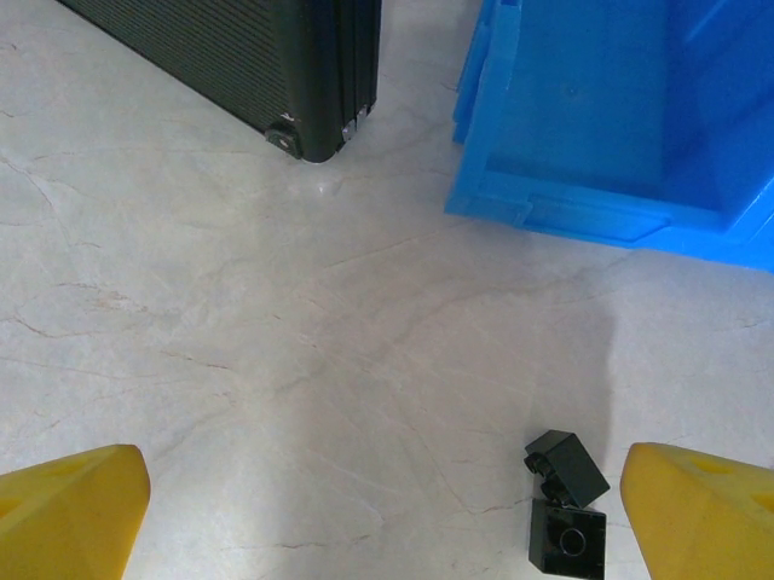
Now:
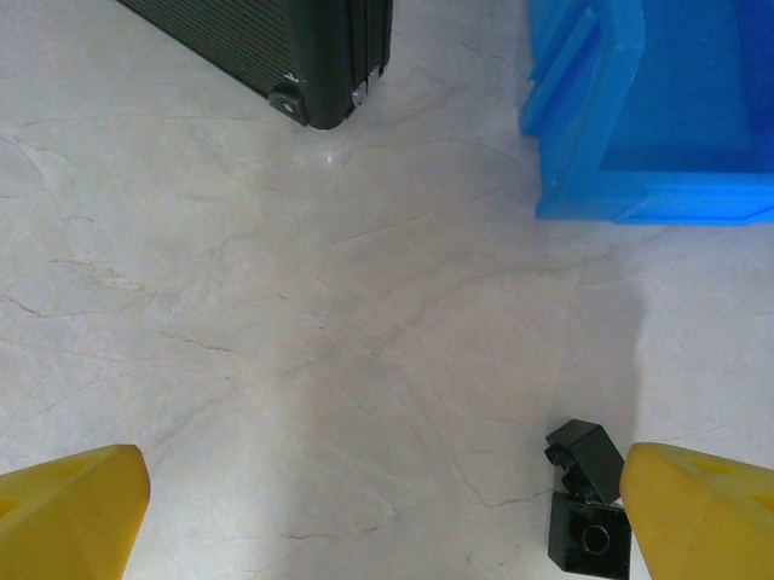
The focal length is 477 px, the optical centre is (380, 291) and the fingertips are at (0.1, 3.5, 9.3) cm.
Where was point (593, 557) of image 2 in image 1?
[570, 559]
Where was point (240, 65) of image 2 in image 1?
[238, 104]
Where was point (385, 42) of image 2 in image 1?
[372, 84]
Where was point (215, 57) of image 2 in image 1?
[216, 97]
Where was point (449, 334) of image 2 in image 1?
[433, 350]
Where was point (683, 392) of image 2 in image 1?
[652, 402]
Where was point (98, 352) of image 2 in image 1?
[102, 370]
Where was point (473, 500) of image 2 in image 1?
[458, 508]
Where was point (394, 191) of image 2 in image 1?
[382, 219]
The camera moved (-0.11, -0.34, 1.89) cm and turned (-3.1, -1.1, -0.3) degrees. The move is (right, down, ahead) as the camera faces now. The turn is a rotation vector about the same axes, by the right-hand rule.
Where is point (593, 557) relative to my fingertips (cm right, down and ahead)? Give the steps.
Same point in image 1: (570, 559)
Lens distortion: small
Without the rotation = (570, 559) rotated by (3.1, 1.1, 0.3) degrees = (574, 529)
Shift in y = 529 - 557 = -28 px
Pixels from centre = 529 - 291 = 238 px
Depth = (focal length × move down - pixels from centre × move ahead) / shift = (477 × (-0.34) - 238 × 1.89) / (-28) = (-162.18 - 449.82) / (-28) = -612 / (-28) = 21.9 cm
Right of the camera ≈ 10.0 cm
Down from the camera ≈ 12.4 cm
From the fingertips = (right, down, depth) - fingertips = (10.0, 12.4, 21.9) - (0.1, 3.5, 9.3) = (9.9, 8.9, 12.6) cm
Between the fingers? no
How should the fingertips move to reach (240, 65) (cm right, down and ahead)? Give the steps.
Same point in image 1: (238, 104)
Lens distortion: small
Without the rotation = (238, 104) rotated by (3.1, 1.1, 0.3) degrees = (246, 74)
Shift in y = 74 - 65 = 9 px, too small to triangulate
Depth by eye ≈ 24.4 cm
Right of the camera = (x - centre x) × depth / focal length = (240 - 380) × 24.4 / 477 = -7.2 cm
Down from the camera = (y - centre y) × depth / focal length = (65 - 291) × 24.4 / 477 = -11.6 cm
From the fingertips = (right, down, depth) - fingertips = (-7.2, -11.6, 24.4) - (0.1, 3.5, 9.3) = (-7.3, -15.1, 15.1) cm
Between the fingers? no
